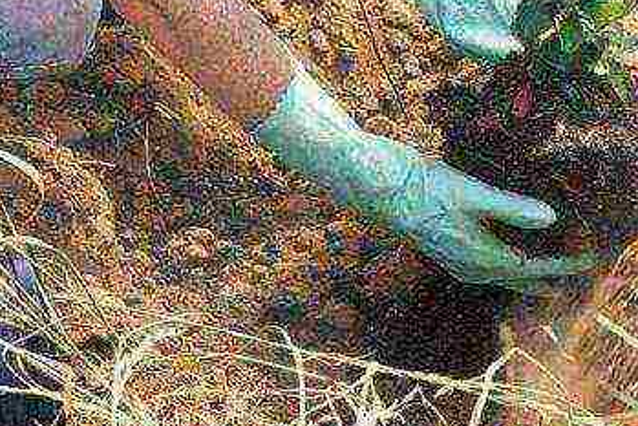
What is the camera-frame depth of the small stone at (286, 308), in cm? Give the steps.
Edges: (266, 311), (306, 311)
True size across the line of sight ≈ 6.0 cm
Apparent size = 306 - 266 = 40 px
Focal length ≈ 1540 px
Depth = focal length × true size / apparent size = 1540 × 6.0 / 40 = 231.0 cm
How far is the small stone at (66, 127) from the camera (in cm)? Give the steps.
Edges: (51, 129), (86, 130)
True size across the line of sight ≈ 5.6 cm
Apparent size = √((86 - 51)² + (130 - 129)²) = 35 px
Depth = focal length × true size / apparent size = 1540 × 5.6 / 35 = 246.4 cm
